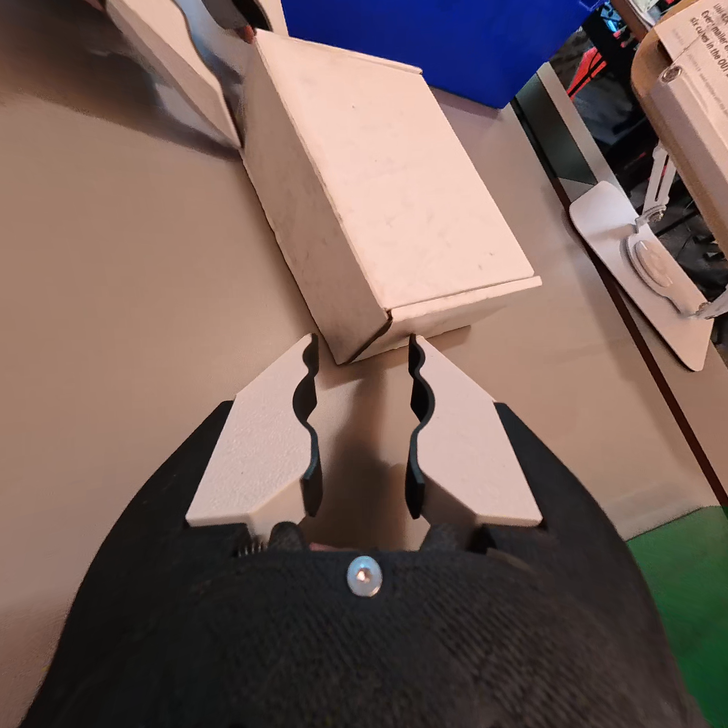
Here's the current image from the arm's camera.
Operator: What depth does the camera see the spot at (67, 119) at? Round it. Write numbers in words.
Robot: Fifteen centimetres.
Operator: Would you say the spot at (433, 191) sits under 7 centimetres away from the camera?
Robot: No.
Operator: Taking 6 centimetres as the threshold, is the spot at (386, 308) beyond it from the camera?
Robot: Yes.
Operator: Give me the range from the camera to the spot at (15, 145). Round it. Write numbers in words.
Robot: Thirteen centimetres.
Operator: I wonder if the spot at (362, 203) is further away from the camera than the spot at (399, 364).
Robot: No.
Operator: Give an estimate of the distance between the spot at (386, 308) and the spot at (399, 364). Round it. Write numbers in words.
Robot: Seven centimetres.
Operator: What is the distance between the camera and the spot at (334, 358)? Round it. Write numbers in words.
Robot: Sixteen centimetres.
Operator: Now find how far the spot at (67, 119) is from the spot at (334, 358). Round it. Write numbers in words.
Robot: Seventeen centimetres.
